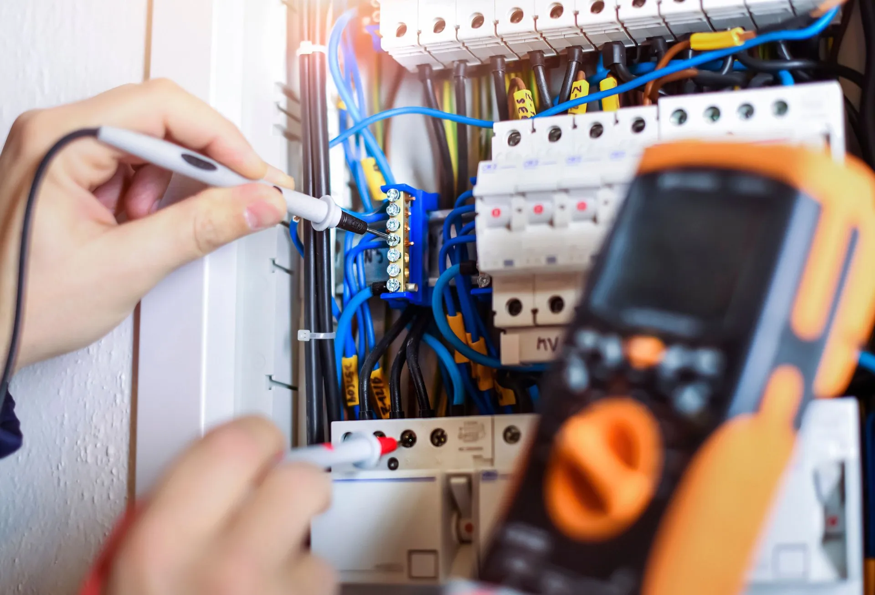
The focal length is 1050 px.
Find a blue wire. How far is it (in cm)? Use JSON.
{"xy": [609, 92], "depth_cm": 46.0}
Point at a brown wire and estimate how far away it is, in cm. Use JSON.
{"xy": [663, 65], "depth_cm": 46.2}
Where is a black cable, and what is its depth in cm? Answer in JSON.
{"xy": [309, 254], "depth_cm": 48.3}
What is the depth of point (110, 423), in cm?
46.3
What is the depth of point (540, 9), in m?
0.472
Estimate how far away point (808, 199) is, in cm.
32.0
